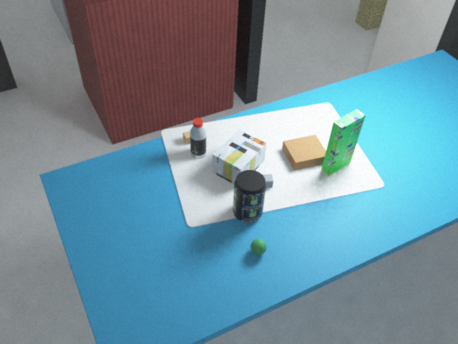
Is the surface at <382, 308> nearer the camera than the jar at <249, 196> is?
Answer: nope
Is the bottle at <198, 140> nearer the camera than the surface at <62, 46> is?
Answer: yep
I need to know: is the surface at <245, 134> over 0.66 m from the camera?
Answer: yep
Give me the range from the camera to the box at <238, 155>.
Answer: 1.41 m
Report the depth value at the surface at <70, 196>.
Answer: 1.39 m
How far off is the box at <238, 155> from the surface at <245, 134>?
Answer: 0.10 m
